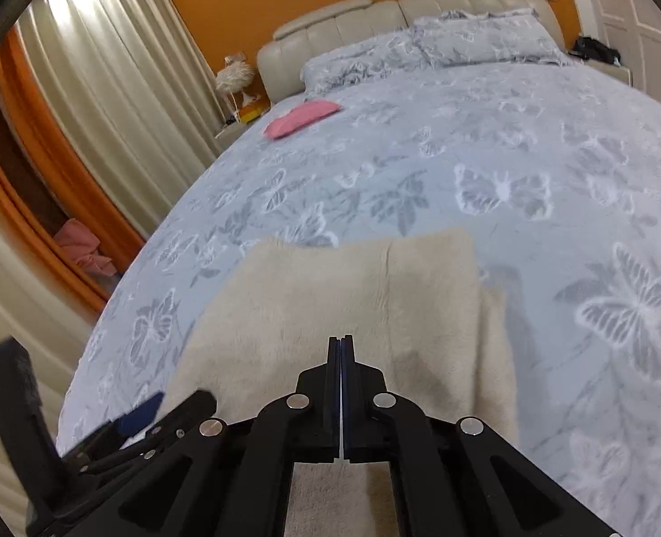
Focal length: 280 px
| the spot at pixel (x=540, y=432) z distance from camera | 13 centimeters |
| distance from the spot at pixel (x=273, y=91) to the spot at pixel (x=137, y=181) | 95 centimeters |
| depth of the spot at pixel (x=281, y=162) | 63 centimeters |
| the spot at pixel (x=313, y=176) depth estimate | 50 centimeters |
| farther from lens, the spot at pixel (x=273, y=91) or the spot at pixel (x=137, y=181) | the spot at pixel (x=273, y=91) |
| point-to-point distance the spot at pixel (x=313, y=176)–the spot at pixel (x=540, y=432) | 51 centimeters |
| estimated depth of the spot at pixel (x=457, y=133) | 43 centimeters |
